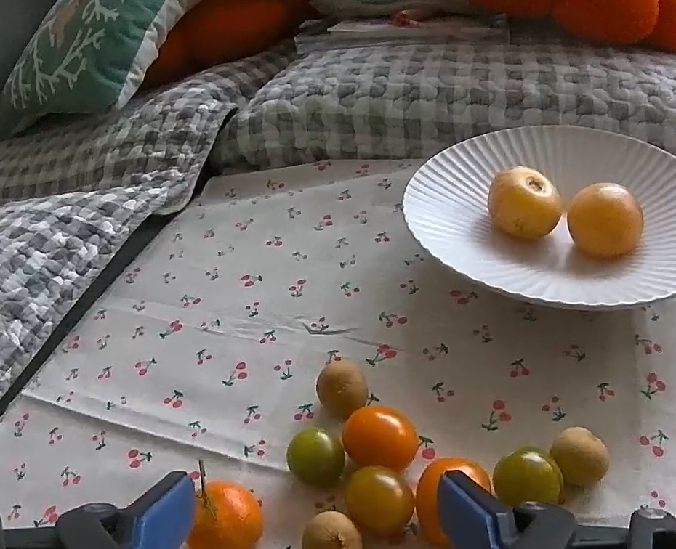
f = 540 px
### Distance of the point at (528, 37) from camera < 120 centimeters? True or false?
True

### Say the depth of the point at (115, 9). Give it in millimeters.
541 millimeters

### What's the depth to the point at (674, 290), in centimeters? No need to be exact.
24 centimeters

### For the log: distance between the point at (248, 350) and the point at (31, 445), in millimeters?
161 millimeters

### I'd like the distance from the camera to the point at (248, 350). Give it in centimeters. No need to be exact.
33 centimeters

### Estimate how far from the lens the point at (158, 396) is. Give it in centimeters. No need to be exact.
32 centimeters

